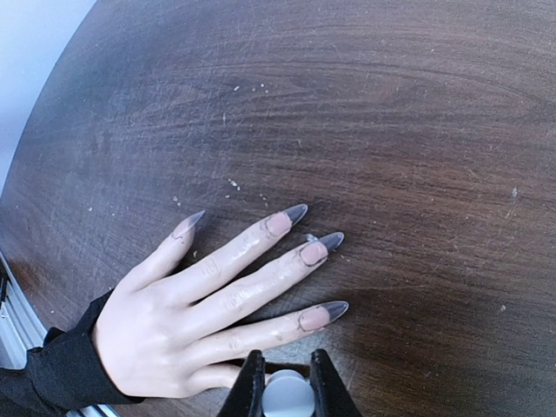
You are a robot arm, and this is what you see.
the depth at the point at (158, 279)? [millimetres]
I'd estimate 165 millimeters.

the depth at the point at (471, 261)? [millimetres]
I'd estimate 115 millimeters.

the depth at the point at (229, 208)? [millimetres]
I'd estimate 176 millimeters.

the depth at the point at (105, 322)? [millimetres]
I'd estimate 156 millimeters.

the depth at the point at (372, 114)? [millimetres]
I'd estimate 154 millimeters.

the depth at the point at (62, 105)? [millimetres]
I'd estimate 377 millimeters.

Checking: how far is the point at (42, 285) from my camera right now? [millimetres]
266 millimeters.

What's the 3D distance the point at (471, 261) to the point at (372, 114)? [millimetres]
Roughly 93 millimeters.

